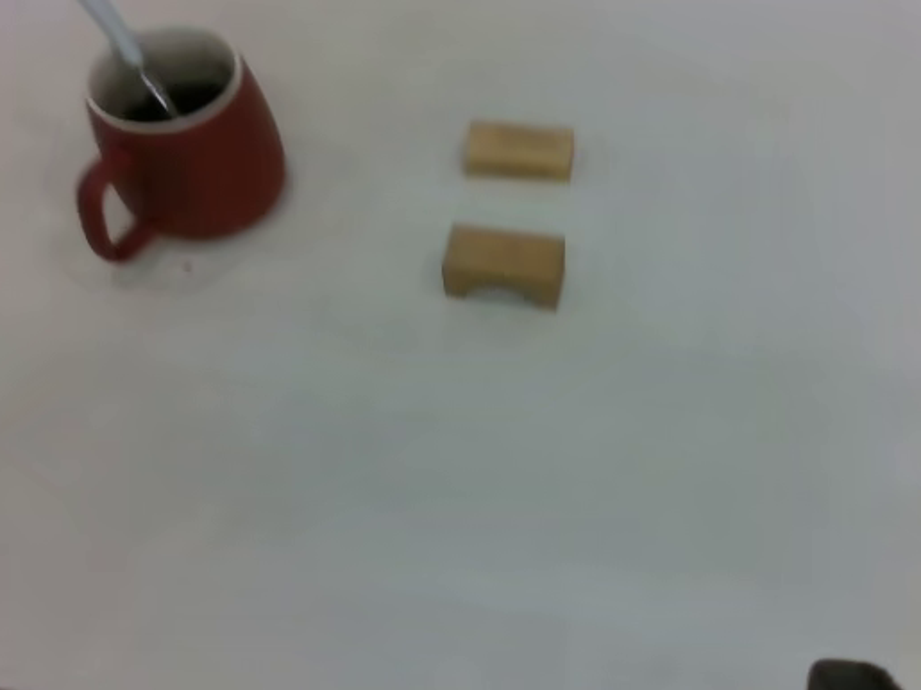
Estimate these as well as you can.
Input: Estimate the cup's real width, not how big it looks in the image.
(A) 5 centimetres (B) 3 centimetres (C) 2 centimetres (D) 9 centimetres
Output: (D) 9 centimetres
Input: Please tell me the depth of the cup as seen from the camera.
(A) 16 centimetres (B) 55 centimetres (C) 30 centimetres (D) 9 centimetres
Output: (B) 55 centimetres
